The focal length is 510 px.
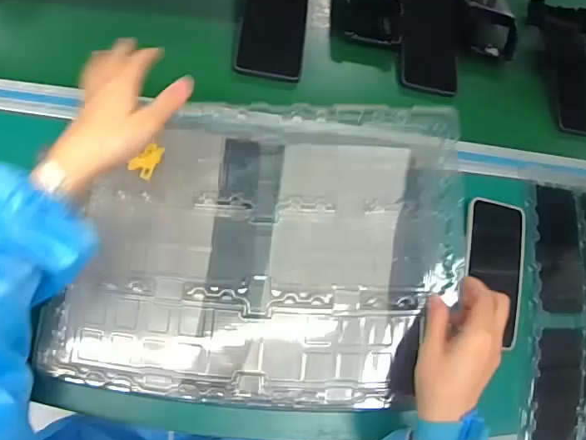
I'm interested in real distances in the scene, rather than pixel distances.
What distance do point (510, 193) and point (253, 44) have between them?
1.184 ft

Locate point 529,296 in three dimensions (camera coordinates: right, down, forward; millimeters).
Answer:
(274, 96, 540)

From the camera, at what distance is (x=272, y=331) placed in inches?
17.43

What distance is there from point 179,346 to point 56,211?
166mm

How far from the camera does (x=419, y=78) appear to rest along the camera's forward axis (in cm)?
61.2

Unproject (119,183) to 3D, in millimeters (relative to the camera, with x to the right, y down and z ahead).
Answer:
(-163, -33, 466)

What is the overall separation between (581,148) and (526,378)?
12.56 inches

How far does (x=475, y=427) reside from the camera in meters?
0.377

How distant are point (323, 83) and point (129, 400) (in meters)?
0.432

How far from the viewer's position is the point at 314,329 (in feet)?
1.475

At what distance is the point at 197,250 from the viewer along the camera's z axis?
1.524 feet

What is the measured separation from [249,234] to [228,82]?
0.191 meters

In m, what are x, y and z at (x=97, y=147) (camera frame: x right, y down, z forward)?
(-0.141, -0.051, 0.349)

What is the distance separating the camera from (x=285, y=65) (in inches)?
22.78

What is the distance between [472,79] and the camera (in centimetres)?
63.4

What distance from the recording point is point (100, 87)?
383mm

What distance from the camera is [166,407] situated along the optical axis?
1.818 ft
